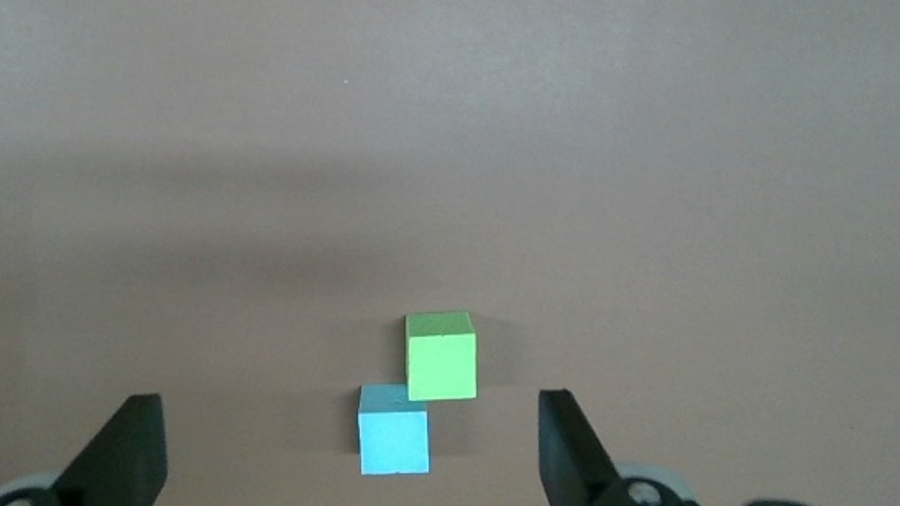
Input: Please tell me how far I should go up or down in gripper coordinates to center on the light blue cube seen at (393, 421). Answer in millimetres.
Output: down: 211mm
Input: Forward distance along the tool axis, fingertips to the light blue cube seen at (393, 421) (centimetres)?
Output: 38.0cm
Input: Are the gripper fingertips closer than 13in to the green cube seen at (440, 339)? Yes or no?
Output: no
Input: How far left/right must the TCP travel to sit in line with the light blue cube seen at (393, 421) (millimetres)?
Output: right: 13mm
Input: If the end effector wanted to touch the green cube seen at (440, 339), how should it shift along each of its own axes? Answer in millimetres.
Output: right: 55mm, down: 135mm, forward: 379mm
